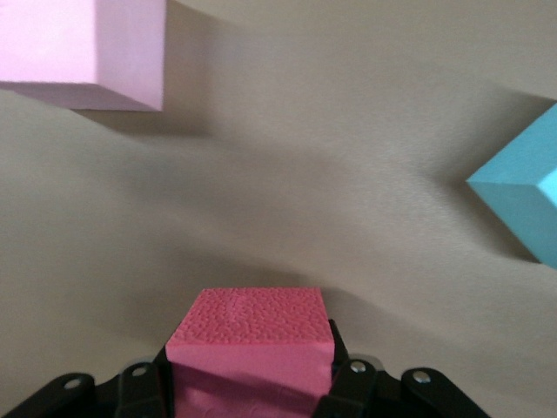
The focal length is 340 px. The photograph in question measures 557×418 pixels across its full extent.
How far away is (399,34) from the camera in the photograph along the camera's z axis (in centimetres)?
17.2

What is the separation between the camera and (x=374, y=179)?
0.181 meters

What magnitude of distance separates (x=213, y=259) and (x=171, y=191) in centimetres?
4.6

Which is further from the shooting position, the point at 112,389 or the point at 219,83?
the point at 219,83

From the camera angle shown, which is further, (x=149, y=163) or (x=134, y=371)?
(x=149, y=163)

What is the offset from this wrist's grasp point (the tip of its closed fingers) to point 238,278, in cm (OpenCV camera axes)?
(-1.4, -2.1, 3.1)

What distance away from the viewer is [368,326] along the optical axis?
0.188m

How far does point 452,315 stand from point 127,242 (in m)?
0.190

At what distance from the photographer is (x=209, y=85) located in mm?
186

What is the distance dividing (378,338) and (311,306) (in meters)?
0.065

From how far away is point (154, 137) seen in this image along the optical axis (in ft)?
0.632

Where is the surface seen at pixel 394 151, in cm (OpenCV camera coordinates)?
(6.0, -3.1, 17.8)

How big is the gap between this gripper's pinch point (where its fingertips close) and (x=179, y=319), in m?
0.063

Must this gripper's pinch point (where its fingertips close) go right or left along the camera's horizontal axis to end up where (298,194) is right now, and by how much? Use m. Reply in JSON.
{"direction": "right", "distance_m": 0.020}

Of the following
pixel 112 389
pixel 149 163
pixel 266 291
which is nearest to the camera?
pixel 112 389

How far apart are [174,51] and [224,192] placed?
0.083 meters

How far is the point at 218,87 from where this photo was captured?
186 mm

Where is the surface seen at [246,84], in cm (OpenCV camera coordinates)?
(-1.8, -6.8, 18.3)

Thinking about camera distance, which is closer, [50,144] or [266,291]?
[266,291]

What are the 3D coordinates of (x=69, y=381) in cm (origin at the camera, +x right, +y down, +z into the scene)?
(-6.5, 5.3, 10.2)

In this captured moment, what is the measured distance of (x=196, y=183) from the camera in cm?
19.2

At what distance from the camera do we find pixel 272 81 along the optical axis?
0.596ft

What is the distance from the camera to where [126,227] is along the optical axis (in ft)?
0.655

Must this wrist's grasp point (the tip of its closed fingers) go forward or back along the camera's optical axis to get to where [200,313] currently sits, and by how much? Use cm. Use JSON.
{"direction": "back", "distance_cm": 2.2}

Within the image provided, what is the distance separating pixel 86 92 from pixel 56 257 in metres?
0.111

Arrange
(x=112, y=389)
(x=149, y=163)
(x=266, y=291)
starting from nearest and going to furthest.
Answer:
1. (x=112, y=389)
2. (x=266, y=291)
3. (x=149, y=163)
